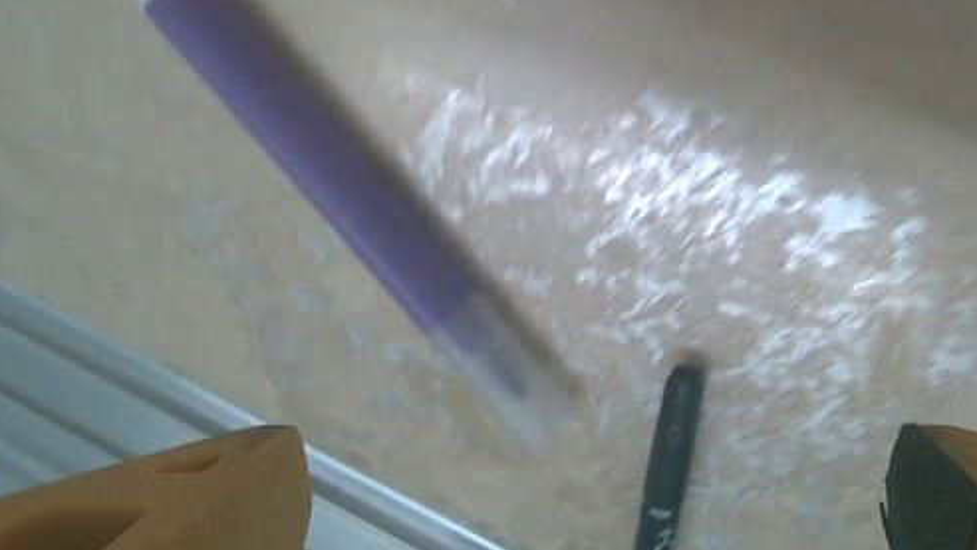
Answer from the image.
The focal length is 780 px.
<question>In the camera image, with column numbers increasing leftward, does the purple pen at 332,187 have a smaller or larger column number than the gripper?
Options: larger | smaller</question>
<answer>larger</answer>
<question>To swap the black pen at 658,523 and the purple pen at 332,187, which way should someone at the camera slide the black pen at 658,523, right or left?
Options: right | left</question>
<answer>left</answer>
<question>Where would the black pen at 658,523 land, bottom or top, once the image is given a quarter-turn counterclockwise?
Options: bottom | top</question>
<answer>top</answer>
